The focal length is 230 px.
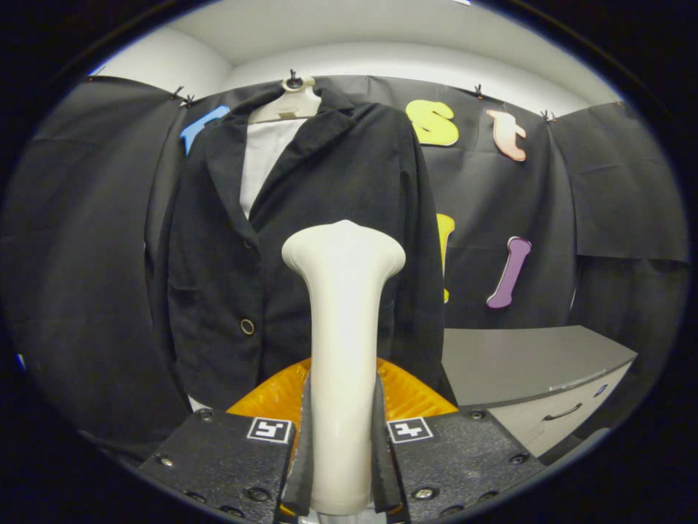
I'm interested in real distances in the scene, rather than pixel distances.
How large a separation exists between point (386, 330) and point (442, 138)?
2.510 ft

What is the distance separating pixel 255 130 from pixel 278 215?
0.19 metres

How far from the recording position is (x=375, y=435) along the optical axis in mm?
60

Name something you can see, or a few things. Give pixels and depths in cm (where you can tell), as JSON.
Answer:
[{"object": "hanger", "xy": [291, 102]}, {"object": "grey counter", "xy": [528, 360], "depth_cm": 29.3}, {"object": "cream garment steamer", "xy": [342, 306], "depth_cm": 11.9}, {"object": "black jacket", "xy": [310, 217], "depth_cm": 28.5}]

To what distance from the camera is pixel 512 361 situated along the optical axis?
0.994 ft

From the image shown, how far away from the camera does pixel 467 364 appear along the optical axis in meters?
0.32

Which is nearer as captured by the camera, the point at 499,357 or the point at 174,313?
the point at 174,313

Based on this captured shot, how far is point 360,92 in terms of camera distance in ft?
2.20

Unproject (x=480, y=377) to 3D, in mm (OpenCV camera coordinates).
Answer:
(201, 199, 270)

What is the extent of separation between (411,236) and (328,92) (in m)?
0.33

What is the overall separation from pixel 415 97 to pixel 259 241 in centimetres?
87.7

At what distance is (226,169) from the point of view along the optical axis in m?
0.28

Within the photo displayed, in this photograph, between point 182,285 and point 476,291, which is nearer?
point 182,285

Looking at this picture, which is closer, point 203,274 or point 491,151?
point 203,274

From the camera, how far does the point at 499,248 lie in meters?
0.70

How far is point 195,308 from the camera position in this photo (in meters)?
0.28

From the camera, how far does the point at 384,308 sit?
0.28 meters

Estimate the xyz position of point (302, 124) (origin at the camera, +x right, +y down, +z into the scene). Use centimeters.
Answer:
(-6.7, -23.1, 28.2)
